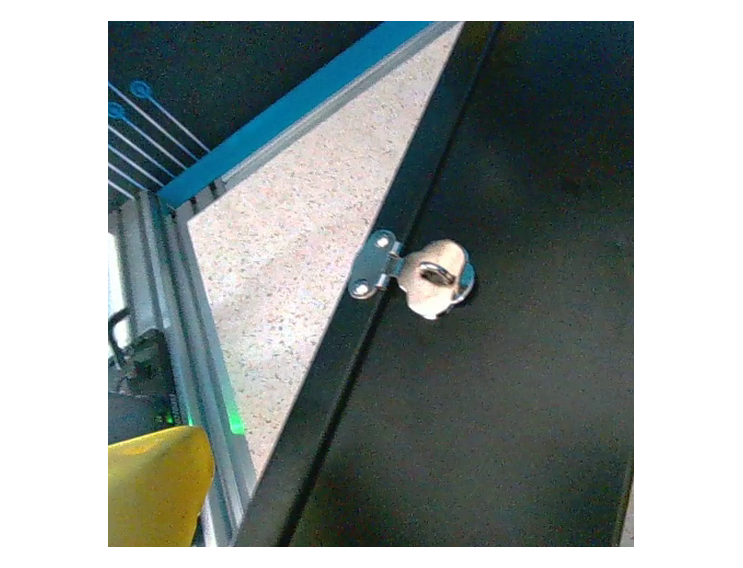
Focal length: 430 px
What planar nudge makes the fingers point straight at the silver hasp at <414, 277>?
Getting the TCP in line with the silver hasp at <414, 277> takes 3mm left and 20mm up.
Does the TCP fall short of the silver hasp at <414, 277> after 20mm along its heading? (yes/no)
yes
